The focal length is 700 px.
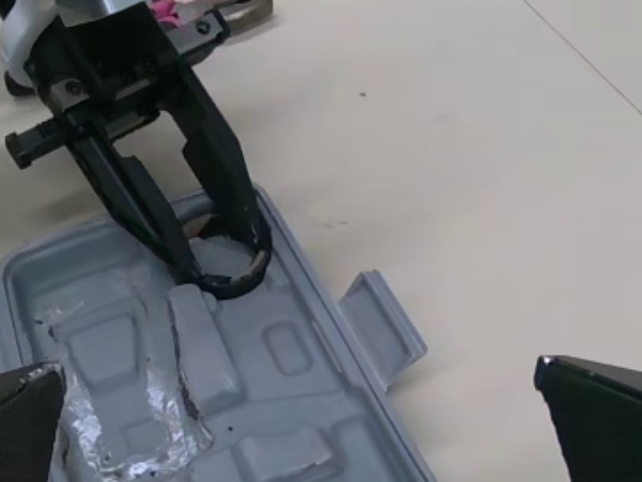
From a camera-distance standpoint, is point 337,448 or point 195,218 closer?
point 337,448

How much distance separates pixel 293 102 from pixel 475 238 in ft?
0.41

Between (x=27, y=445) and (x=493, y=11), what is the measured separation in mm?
412

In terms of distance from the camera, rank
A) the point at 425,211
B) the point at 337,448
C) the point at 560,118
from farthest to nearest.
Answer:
the point at 560,118 > the point at 425,211 > the point at 337,448

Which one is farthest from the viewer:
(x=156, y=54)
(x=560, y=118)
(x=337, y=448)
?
(x=560, y=118)

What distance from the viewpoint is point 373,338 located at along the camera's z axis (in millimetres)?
269

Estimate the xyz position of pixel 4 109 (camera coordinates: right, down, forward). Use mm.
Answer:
(-172, -72, 374)

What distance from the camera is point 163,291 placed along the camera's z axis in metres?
0.29

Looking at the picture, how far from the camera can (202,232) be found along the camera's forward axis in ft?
1.00

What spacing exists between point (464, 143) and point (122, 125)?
0.554ft

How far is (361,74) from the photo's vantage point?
397 mm

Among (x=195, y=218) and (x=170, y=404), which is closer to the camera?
(x=170, y=404)

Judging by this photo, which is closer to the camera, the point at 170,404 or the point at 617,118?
the point at 170,404

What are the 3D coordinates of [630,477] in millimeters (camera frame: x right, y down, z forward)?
(35, 27, 82)

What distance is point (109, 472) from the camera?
234 millimetres

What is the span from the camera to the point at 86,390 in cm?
25.4

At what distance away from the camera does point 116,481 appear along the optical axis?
0.761ft

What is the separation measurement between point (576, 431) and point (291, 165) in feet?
0.87

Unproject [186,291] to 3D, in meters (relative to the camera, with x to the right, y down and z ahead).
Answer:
(-0.054, 0.020, 0.280)

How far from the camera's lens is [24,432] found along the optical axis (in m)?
0.08

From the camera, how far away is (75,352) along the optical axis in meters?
0.27

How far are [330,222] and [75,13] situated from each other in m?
0.14

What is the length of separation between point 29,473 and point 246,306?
0.20 metres
